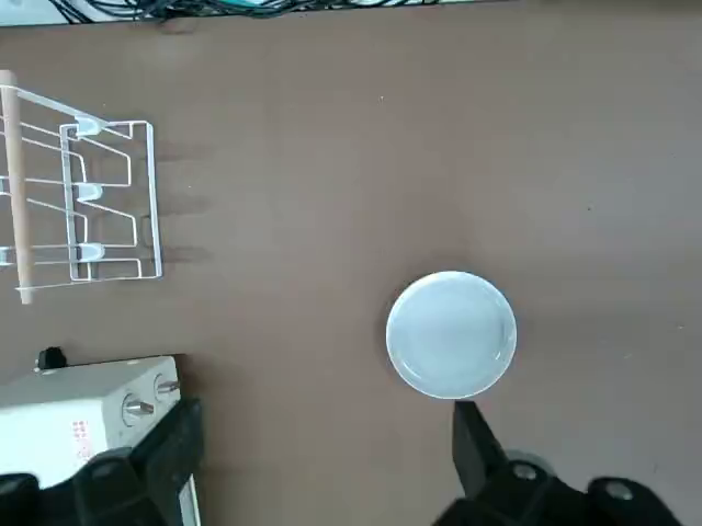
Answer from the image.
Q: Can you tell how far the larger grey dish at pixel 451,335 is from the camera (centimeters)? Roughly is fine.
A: 62 centimeters
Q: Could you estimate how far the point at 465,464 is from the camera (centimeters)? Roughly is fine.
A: 12 centimeters
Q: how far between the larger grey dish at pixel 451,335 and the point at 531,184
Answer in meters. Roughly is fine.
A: 0.25 meters
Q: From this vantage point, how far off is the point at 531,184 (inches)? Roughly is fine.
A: 24 inches
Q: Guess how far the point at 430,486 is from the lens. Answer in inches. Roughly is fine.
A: 25 inches
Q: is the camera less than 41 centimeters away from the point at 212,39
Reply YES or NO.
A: NO
